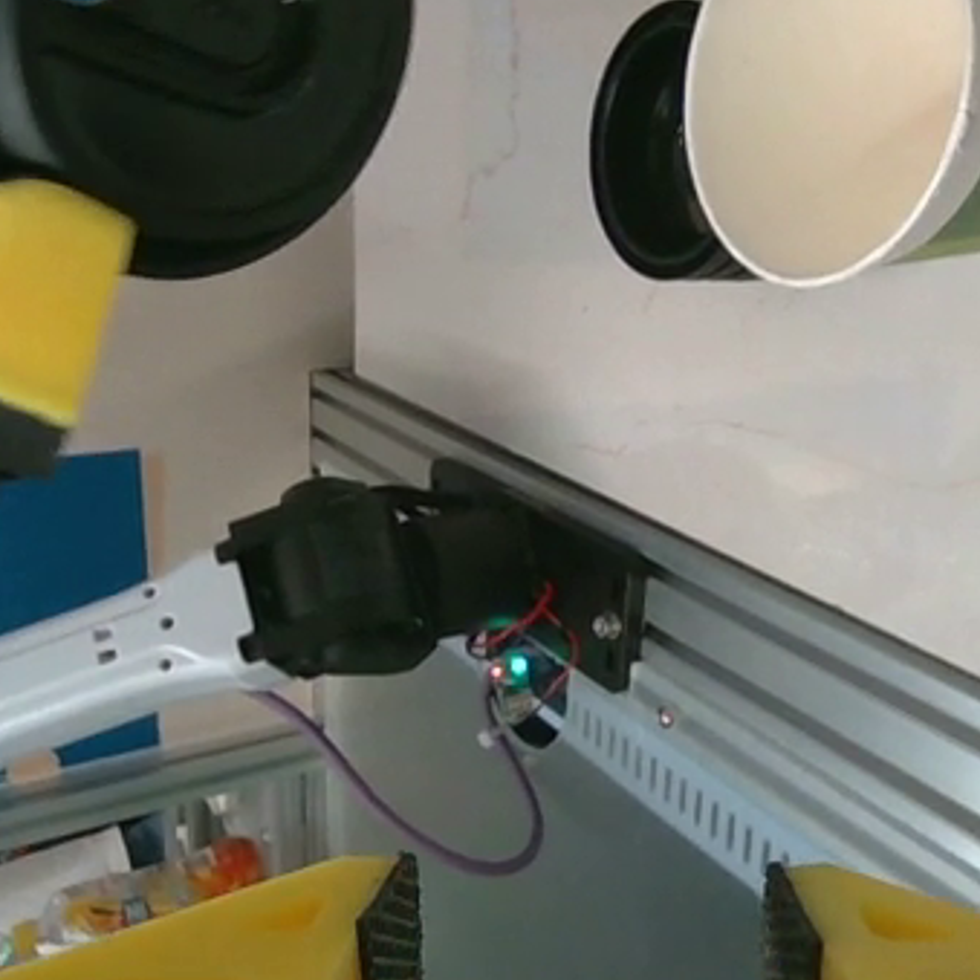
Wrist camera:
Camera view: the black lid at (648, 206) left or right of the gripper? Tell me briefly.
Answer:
Right, as far as I can tell.
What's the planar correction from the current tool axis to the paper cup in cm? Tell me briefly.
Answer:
You'd go 9.2 cm to the right and 3.5 cm up.
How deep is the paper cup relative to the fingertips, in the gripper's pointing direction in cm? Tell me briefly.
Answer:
I'd say 26.7 cm.
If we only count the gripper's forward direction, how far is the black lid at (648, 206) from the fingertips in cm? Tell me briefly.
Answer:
About 33.7 cm, forward only.
